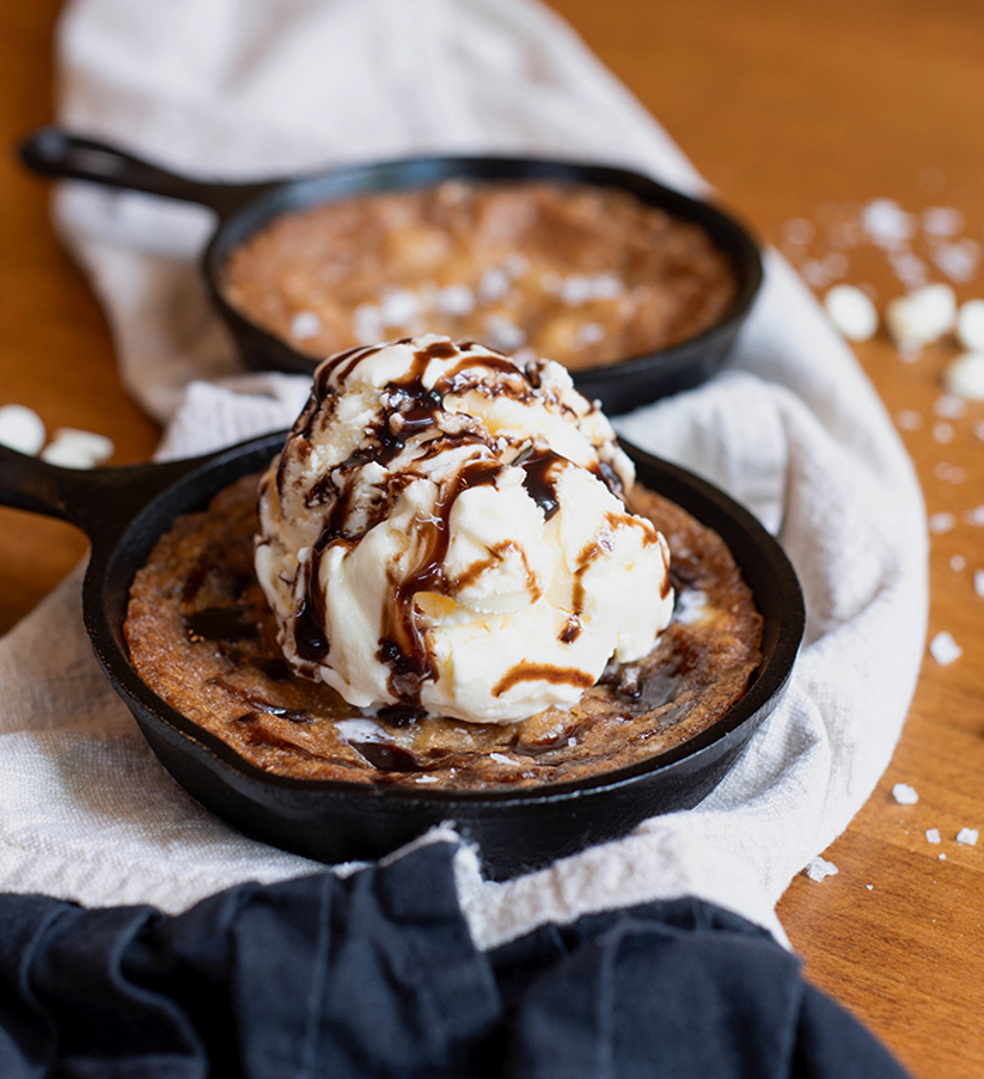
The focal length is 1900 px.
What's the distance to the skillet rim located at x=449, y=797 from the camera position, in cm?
28.6 cm
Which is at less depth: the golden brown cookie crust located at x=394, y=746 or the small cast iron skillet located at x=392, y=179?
The golden brown cookie crust
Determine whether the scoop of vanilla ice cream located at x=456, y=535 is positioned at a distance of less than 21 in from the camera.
Yes
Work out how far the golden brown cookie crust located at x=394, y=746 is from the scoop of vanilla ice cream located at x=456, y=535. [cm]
3.7 cm
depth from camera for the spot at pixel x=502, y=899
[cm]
29.1 cm
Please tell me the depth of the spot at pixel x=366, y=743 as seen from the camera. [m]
0.314 m
